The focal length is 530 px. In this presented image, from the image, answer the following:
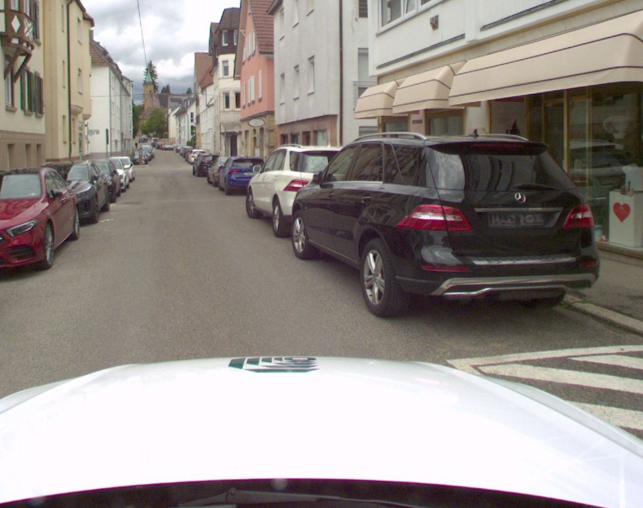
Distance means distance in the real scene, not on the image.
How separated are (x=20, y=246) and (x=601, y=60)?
7.62 meters

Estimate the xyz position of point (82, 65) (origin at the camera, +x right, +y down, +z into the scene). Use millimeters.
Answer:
(-14823, -11314, 30169)

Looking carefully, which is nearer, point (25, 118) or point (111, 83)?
point (25, 118)

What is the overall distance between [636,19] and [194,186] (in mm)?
20925

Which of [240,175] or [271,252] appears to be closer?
[271,252]

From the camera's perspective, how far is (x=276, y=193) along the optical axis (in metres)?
10.2

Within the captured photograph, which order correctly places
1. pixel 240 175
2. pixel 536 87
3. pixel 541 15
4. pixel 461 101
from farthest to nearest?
pixel 240 175, pixel 461 101, pixel 541 15, pixel 536 87

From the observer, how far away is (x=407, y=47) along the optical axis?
12357mm

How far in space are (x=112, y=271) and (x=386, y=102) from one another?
797 centimetres

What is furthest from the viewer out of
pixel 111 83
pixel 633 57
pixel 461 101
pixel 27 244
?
pixel 111 83

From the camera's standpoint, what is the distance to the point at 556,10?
7713 mm

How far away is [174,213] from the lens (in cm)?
1378

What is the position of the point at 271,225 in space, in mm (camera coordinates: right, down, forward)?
(-1125, -619, 11475)

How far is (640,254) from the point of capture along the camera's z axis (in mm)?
7216

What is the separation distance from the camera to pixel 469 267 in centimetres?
469

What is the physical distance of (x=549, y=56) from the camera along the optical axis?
23.8 ft

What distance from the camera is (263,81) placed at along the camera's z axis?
3098 centimetres

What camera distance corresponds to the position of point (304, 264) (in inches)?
300

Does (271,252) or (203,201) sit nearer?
(271,252)

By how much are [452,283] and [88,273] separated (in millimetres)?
4977

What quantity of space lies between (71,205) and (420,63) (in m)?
8.19

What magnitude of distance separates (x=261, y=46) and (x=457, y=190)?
2755 centimetres

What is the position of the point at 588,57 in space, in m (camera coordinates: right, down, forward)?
(3.22, -2.37, 6.55)
